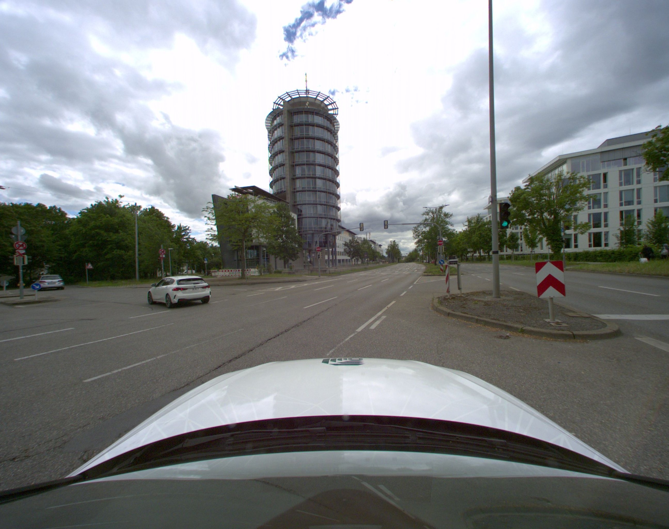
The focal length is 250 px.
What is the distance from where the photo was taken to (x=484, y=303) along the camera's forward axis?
24.9 feet

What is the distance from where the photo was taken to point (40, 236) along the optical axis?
36.5 meters

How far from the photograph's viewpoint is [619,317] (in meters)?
5.75

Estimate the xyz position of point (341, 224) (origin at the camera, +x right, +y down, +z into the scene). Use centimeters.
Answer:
(76, -1146, 7542)

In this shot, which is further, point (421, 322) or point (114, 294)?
point (114, 294)

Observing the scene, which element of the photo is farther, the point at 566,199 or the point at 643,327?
the point at 566,199

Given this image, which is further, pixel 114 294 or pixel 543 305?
pixel 114 294

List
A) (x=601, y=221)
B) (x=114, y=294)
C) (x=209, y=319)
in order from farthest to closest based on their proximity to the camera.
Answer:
(x=601, y=221) → (x=114, y=294) → (x=209, y=319)

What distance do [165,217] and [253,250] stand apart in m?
17.6

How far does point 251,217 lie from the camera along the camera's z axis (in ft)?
87.0

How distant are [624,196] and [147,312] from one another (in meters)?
68.9

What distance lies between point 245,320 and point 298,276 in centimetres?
2566

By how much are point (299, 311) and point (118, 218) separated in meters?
41.2

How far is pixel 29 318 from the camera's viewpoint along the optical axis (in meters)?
10.5

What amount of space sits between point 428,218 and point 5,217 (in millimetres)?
65511

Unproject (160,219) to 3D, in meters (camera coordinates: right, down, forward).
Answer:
(-33.73, -8.13, 47.34)

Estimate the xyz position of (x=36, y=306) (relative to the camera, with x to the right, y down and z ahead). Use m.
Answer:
(-16.89, 2.41, 13.98)

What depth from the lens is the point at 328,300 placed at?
11099mm

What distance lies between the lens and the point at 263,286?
22.1m

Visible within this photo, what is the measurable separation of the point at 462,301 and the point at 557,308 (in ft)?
8.14

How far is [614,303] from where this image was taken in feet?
23.9

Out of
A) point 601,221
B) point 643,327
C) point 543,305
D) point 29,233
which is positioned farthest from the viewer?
point 601,221

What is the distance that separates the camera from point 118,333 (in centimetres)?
703
